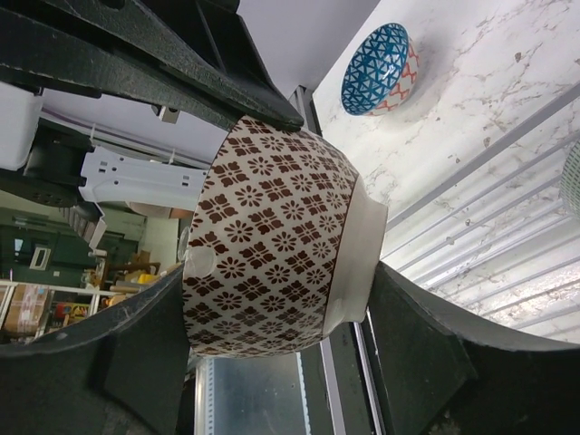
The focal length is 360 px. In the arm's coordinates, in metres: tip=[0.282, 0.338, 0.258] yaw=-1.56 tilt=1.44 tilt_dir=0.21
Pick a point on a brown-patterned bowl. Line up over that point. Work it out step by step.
Brown-patterned bowl: at (286, 233)
Going straight down, the gripper lands at: (545, 323)
Offset right in the picture ≈ 0.028 m, ignoring height (the point only appears left of the landing spot because of the viewpoint)
Offset up in the picture ≈ 0.001 m
Picture right, in the arm's axes = (cos(yaw), sin(yaw)) = (cos(-1.56), sin(-1.56)) = (0.011, -1.000)
Picture up, in the arm's axes = (-sin(yaw), cos(yaw)) = (1.000, 0.011)
Move = offset right · picture right + offset up · picture up = 0.028 · (0.011, -1.000) + 0.001 · (1.000, 0.011) = (0.001, -0.028) m
New position = tip + move = (0.282, 0.338) + (0.001, -0.028) = (0.283, 0.310) m
Length of the move = √(0.001² + (-0.028)²) = 0.028 m
Lined up before the move (within 0.02 m)? 0.028 ≥ 0.02, so no
